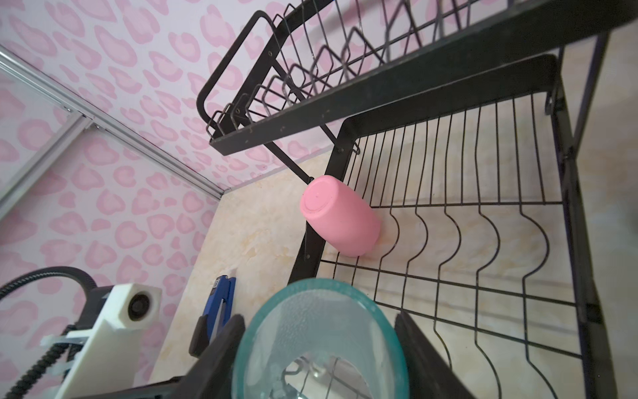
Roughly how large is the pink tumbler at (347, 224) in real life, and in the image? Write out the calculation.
Physical size ≈ 12.0 cm
Edges: (308, 186), (372, 247)
Apparent size = √((372 − 308)² + (247 − 186)²) = 88 px
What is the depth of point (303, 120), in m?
0.148
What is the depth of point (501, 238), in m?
0.239
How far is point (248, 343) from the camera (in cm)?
7.9
